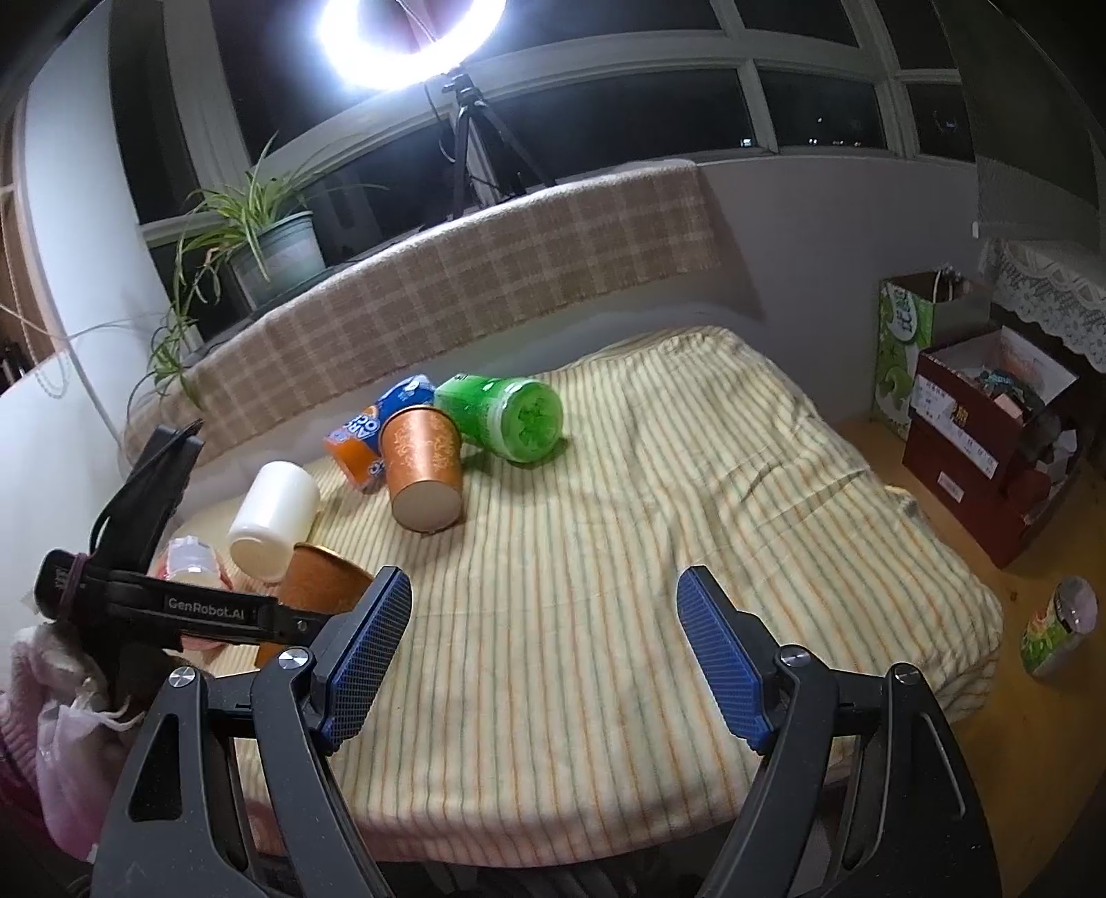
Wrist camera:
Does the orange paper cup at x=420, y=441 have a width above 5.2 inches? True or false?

False

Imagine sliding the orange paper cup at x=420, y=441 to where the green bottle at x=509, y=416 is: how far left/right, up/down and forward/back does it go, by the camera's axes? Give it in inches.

2.6 inches to the right; 0.7 inches up; 0.1 inches forward

